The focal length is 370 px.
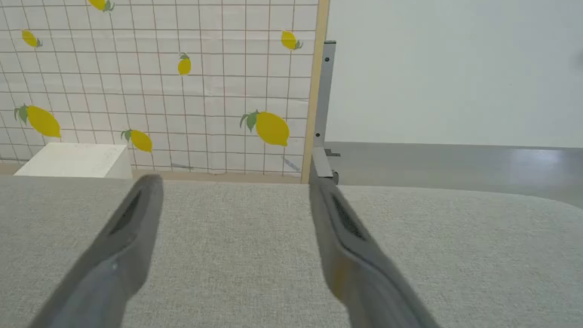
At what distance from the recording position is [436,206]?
1.349ft

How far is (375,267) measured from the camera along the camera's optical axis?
8.1 centimetres

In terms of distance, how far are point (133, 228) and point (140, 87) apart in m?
0.820

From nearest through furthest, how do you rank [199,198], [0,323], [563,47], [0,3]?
[0,323] → [199,198] → [0,3] → [563,47]

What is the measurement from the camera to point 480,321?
0.286 metres

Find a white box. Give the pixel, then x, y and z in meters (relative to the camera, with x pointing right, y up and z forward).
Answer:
(75,160), at (-0.512, 0.006, 0.812)

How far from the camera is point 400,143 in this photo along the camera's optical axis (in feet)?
3.607

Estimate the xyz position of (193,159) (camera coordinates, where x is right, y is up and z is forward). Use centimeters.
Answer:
(-24.8, 1.1, 91.9)

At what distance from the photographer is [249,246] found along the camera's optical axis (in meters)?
0.323

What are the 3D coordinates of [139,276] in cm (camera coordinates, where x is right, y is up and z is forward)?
(-3.3, -2.5, 7.7)

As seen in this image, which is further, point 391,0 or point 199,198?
point 391,0

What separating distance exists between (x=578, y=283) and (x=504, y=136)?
834 mm

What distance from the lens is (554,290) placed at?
327 millimetres

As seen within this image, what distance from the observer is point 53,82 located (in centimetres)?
79.1

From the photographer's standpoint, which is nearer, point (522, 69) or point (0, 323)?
point (0, 323)

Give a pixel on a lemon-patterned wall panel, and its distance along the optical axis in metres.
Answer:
(79,35), 0.741 metres

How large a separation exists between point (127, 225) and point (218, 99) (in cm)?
78.6

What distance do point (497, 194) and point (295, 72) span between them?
0.475 m

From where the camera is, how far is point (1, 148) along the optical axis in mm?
875
